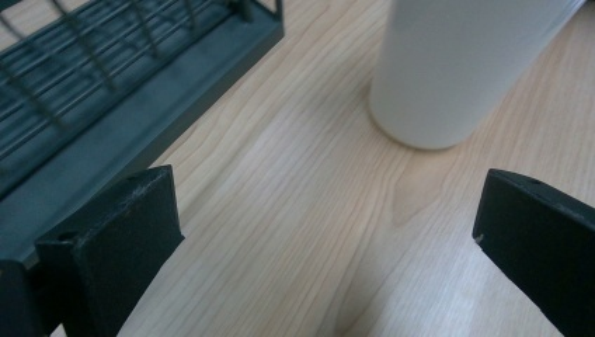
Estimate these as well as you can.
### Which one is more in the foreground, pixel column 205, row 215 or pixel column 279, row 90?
Of pixel column 205, row 215 and pixel column 279, row 90, the camera is closer to pixel column 205, row 215.

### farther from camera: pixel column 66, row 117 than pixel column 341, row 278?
Yes

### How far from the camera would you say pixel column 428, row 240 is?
The camera depth at pixel column 428, row 240 is 15.3 cm.

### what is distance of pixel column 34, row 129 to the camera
From where the picture was taken, pixel column 34, row 129 is about 15.8 cm away.

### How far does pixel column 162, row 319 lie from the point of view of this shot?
Pixel column 162, row 319 is at a depth of 13.4 cm.

